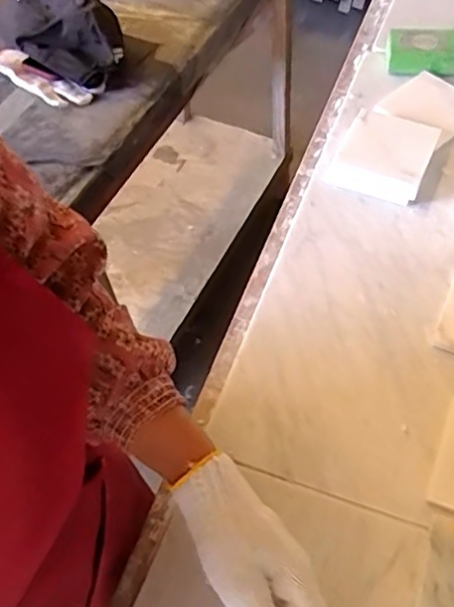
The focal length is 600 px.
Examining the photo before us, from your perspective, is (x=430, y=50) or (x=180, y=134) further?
(x=180, y=134)

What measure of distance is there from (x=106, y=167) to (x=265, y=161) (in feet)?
2.958

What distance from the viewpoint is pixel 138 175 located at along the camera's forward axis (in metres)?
1.685

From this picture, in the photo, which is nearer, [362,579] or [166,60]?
[362,579]

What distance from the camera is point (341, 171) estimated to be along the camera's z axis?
719 millimetres

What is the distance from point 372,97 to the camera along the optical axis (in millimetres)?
804

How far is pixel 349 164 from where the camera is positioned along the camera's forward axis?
70.9cm

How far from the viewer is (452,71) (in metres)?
0.803

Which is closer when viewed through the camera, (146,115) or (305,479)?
(305,479)

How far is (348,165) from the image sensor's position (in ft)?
2.334

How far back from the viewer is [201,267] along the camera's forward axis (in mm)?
1482

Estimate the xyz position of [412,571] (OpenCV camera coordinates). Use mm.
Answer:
(152, 219, 480)

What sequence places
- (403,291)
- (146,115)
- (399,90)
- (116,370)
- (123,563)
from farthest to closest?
(146,115) → (399,90) → (403,291) → (123,563) → (116,370)

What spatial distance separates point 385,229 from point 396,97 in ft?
0.756

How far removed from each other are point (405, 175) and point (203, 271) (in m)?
0.853

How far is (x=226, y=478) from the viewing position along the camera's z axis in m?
0.396

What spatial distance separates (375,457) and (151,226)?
1.159m

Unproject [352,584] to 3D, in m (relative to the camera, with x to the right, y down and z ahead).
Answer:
(0.103, 0.230, 0.485)

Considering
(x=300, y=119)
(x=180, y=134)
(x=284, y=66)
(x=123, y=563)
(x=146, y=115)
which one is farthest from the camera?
(x=300, y=119)

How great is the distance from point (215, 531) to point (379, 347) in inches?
11.21

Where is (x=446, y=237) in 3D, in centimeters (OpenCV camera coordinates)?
(24.2, -7.3, 65.2)

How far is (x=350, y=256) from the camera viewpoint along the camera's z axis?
0.661 metres

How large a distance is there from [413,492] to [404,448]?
41mm
